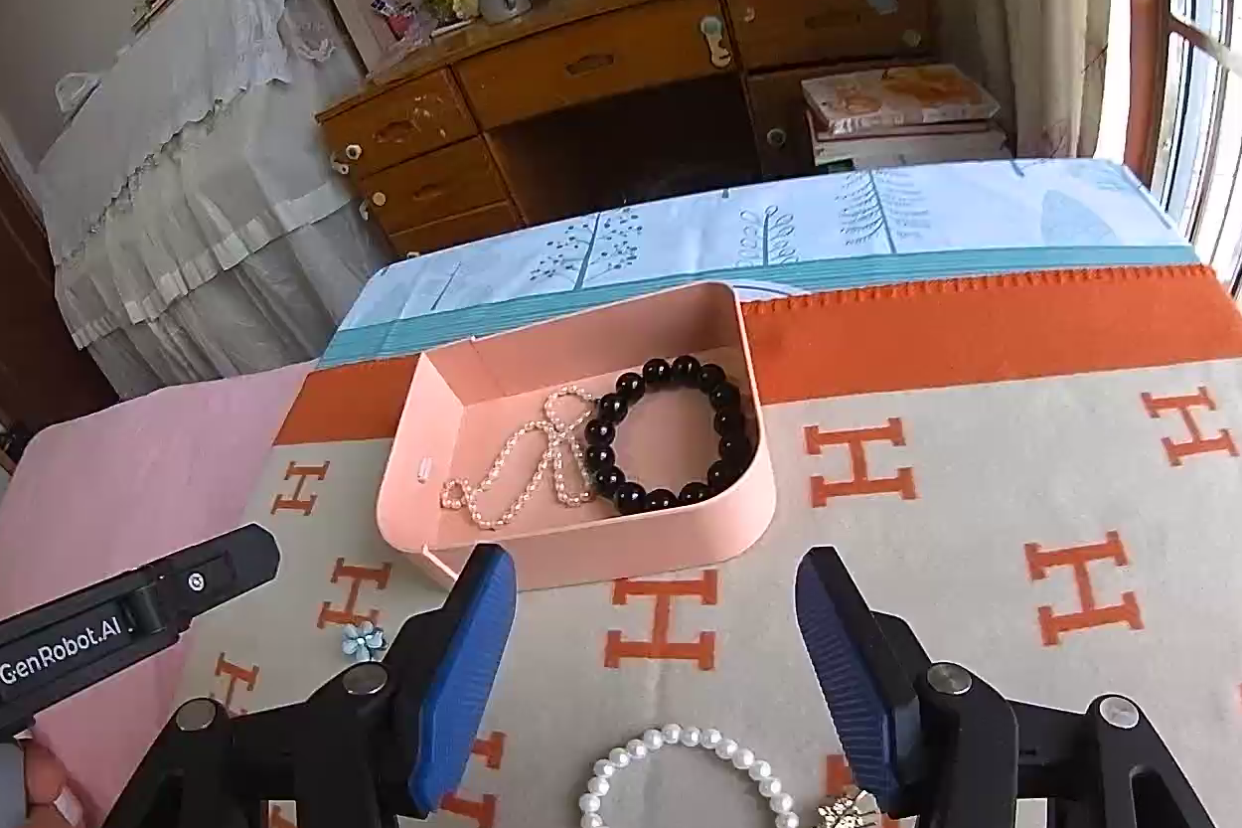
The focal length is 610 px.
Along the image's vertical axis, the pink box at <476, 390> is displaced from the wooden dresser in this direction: down.
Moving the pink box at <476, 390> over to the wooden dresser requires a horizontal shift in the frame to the right.
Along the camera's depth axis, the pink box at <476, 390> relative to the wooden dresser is closer.
